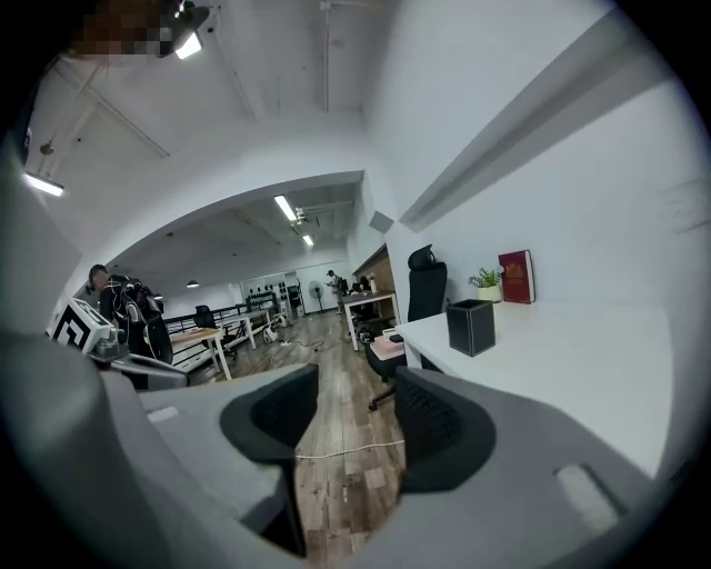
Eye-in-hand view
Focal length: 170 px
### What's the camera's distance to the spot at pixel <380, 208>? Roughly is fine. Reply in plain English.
Its depth is about 5 ft.

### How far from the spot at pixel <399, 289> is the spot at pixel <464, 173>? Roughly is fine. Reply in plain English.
About 4 ft, straight-line.

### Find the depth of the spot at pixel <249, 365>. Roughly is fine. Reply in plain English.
Its depth is about 8 ft.

